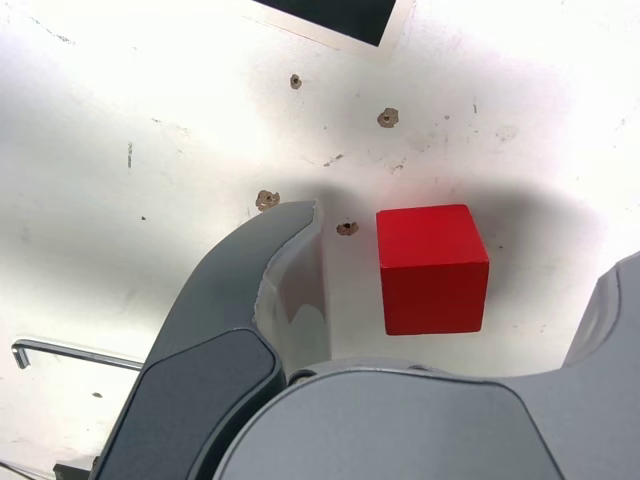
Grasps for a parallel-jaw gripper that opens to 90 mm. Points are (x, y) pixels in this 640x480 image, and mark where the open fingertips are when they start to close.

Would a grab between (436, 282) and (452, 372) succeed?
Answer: No

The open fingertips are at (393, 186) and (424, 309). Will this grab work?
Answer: Yes

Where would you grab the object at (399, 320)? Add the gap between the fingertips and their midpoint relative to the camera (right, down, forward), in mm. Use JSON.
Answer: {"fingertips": [[354, 258], [497, 249]], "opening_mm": 60, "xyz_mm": [46, 6, 168]}

